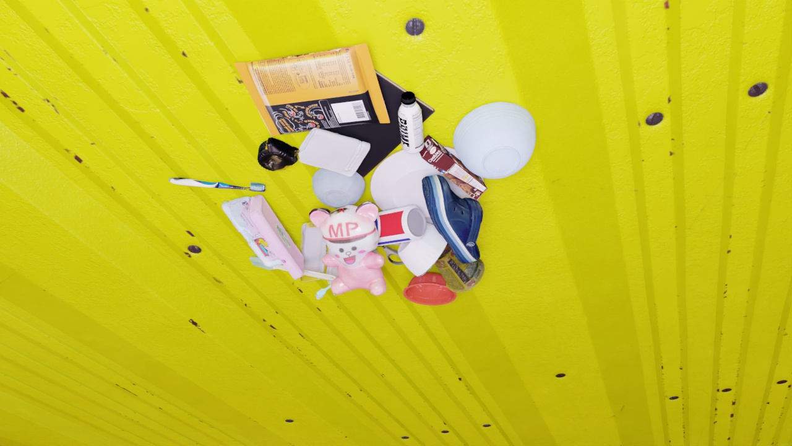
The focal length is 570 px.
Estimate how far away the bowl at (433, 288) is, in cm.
137.9
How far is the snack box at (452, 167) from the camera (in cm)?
105.3
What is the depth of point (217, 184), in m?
1.121
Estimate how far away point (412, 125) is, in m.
0.961
